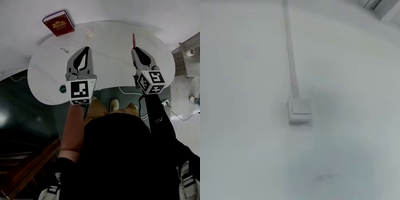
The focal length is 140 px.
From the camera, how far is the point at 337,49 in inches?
31.79

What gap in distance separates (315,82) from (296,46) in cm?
21.5

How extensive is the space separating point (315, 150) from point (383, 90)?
594mm

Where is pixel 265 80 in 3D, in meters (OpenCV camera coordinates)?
(-0.136, -0.079, 0.577)

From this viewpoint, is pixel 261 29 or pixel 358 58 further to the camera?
pixel 358 58

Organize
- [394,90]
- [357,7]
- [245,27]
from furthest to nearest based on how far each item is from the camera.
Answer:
[357,7] → [394,90] → [245,27]

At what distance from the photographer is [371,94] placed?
72.9 centimetres

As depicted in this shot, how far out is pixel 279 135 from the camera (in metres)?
0.49

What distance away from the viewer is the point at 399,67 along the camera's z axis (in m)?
1.00

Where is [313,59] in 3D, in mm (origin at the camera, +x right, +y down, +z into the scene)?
(65, -200, 707)

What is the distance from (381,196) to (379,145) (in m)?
0.25

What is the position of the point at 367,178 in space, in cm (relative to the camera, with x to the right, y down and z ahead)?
(28.4, 33.2, 49.2)

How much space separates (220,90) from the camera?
1.668 feet

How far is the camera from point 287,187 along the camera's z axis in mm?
411

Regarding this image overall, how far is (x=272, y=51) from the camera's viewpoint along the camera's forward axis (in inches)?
25.92

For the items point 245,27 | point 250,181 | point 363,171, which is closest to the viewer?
point 250,181

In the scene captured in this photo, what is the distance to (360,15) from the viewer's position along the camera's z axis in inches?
45.79

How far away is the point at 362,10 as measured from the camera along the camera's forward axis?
1247 mm

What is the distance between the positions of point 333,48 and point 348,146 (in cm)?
55.5

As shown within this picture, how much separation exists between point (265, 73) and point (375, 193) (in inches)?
27.45

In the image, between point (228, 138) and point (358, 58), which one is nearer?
point (228, 138)

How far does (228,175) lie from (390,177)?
0.69 meters
